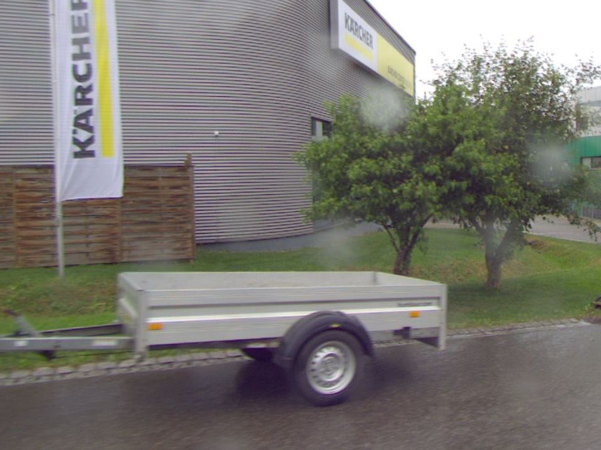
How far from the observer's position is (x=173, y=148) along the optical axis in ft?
49.4

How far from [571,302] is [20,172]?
994 centimetres

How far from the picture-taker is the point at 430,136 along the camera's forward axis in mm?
8889

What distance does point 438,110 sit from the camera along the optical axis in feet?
29.7

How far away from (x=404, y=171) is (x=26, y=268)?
6.76 m

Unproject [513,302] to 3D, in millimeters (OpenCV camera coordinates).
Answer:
(3207, 1130, 8991)

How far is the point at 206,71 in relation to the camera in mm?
15015

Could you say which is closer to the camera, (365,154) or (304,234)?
(365,154)

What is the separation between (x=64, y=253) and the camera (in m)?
12.5

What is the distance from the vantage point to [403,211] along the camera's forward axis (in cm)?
890

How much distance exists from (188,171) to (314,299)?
832cm

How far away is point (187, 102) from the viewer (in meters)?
15.0

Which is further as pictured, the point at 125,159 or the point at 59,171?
the point at 125,159

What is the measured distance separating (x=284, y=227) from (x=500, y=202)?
781 cm

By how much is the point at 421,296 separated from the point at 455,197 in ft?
12.3

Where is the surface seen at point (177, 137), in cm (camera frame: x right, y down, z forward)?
(-278, -197, 1506)

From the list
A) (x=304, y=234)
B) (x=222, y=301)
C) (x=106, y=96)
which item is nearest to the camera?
(x=222, y=301)

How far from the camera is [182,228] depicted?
12895 millimetres

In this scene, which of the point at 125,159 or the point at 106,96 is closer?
the point at 106,96

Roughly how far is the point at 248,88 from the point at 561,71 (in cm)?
780

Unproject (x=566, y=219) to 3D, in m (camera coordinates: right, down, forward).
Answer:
(4.67, -0.09, 10.35)

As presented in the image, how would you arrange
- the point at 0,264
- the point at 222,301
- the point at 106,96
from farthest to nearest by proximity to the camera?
the point at 0,264 > the point at 106,96 > the point at 222,301

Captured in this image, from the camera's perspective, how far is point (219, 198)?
50.3 feet
